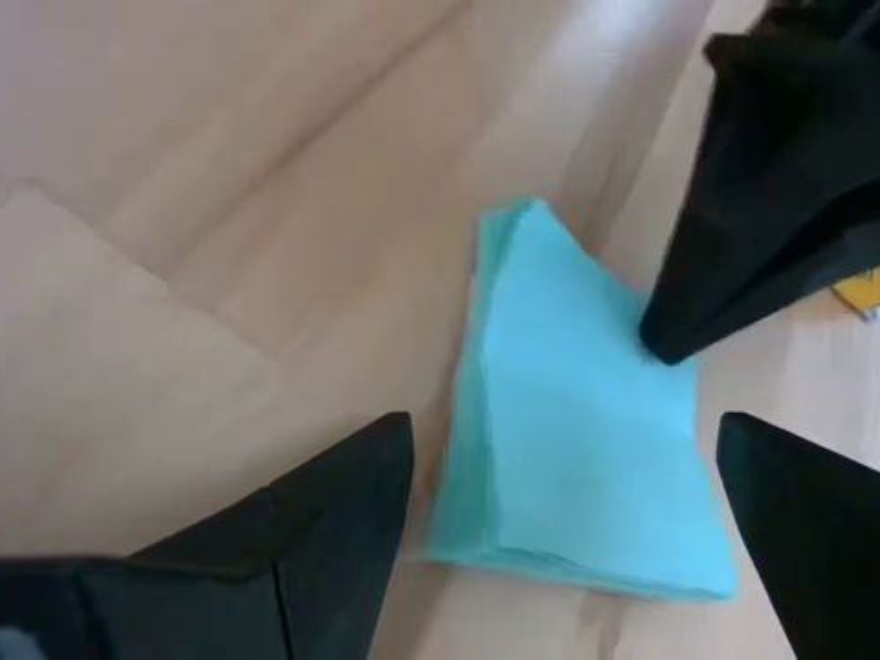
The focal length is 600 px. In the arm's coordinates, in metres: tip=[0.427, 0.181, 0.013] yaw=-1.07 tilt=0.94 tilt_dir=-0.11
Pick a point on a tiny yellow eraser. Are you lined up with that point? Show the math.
Tiny yellow eraser: at (877, 286)
Where the gripper would land if lowered straight down: (506, 448)
Gap right in the image ≈ 0.202 m
Gap up in the image ≈ 0.092 m
Image right, in the arm's axes = (cos(yaw), sin(yaw)) = (cos(-1.07), sin(-1.07)) = (0.480, -0.877)
Image up, in the arm's axes = (-sin(yaw), cos(yaw)) = (0.877, 0.480)
Move = gap right * image right + gap up * image up = 0.202 * (0.480, -0.877) + 0.092 * (0.877, 0.480) = (0.178, -0.133) m
Target = tip + move = (0.427, 0.181) + (0.178, -0.133) = (0.605, 0.048) m
Distance to move = sqrt(0.178^2 + (-0.133)^2) = 0.222 m
Lined up (within 0.02 m)? 0.222 >= 0.02, so no
